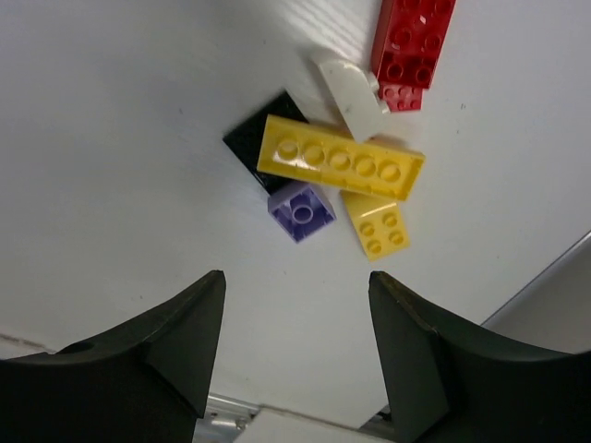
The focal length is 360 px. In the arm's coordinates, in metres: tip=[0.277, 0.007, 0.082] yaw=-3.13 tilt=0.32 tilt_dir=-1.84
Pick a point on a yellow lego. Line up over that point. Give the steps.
Yellow lego: pixel (300, 151)
Spot straight below the gripper: (283, 184)
Gap right in the image: about 0.010 m
Gap up in the image: about 0.024 m
Image right, in the arm's axes = (cos(yaw), sin(yaw)) = (cos(-3.13), sin(-3.13)) = (-1.000, -0.012)
Image up, in the arm's axes = (-sin(yaw), cos(yaw)) = (0.012, -1.000)
Move = gap right * image right + gap up * image up = 0.010 * (-1.000, -0.012) + 0.024 * (0.012, -1.000) = (-0.010, -0.024) m
Goal = tip + move = (0.277, 0.007) + (-0.010, -0.024) = (0.267, -0.017) m
Length of the move = sqrt((-0.010)^2 + (-0.024)^2) = 0.026 m
Lined up before the move (within 0.02 m)? 0.026 >= 0.02, so no
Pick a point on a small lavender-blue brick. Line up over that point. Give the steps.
Small lavender-blue brick: pixel (300, 208)
Spot straight below the gripper: (283, 184)
Gap right in the image: about 0.010 m
Gap up in the image: about -0.015 m
Image right, in the arm's axes = (cos(yaw), sin(yaw)) = (cos(-3.13), sin(-3.13)) = (-1.000, -0.012)
Image up, in the arm's axes = (-sin(yaw), cos(yaw)) = (0.012, -1.000)
Move = gap right * image right + gap up * image up = 0.010 * (-1.000, -0.012) + (-0.015) * (0.012, -1.000) = (-0.010, 0.015) m
Goal = tip + move = (0.277, 0.007) + (-0.010, 0.015) = (0.267, 0.022) m
Length of the move = sqrt((-0.010)^2 + 0.015^2) = 0.018 m
Lined up before the move (within 0.02 m)? 0.018 < 0.02, so yes
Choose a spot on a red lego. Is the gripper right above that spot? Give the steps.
Red lego: pixel (411, 31)
Spot straight below the gripper: (283, 184)
Gap right in the image: about 0.065 m
Gap up in the image: about 0.085 m
Image right, in the arm's axes = (cos(yaw), sin(yaw)) = (cos(-3.13), sin(-3.13)) = (-1.000, -0.012)
Image up, in the arm's axes = (-sin(yaw), cos(yaw)) = (0.012, -1.000)
Move = gap right * image right + gap up * image up = 0.065 * (-1.000, -0.012) + 0.085 * (0.012, -1.000) = (-0.064, -0.086) m
Goal = tip + move = (0.277, 0.007) + (-0.064, -0.086) = (0.213, -0.079) m
Length of the move = sqrt((-0.064)^2 + (-0.086)^2) = 0.107 m
Lined up (within 0.02 m)? 0.107 >= 0.02, so no
